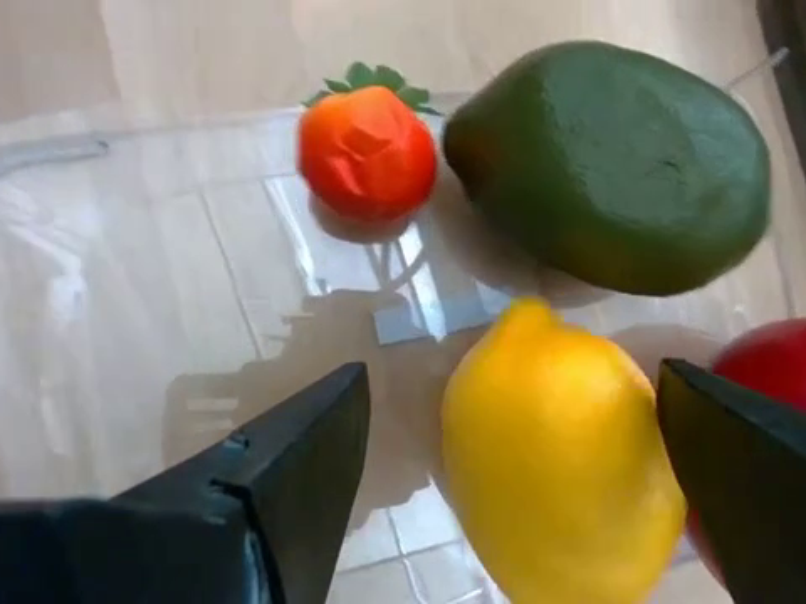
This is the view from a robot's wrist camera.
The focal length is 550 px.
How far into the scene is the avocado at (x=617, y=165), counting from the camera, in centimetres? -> 11.1 centimetres.
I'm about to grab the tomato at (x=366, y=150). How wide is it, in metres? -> 0.031 metres.
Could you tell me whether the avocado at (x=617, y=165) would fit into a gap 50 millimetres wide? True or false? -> False.
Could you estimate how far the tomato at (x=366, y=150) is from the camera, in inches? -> 4.6 inches.
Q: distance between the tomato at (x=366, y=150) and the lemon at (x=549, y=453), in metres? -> 0.072 metres.
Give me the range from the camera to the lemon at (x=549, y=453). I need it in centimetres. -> 10.1 centimetres.
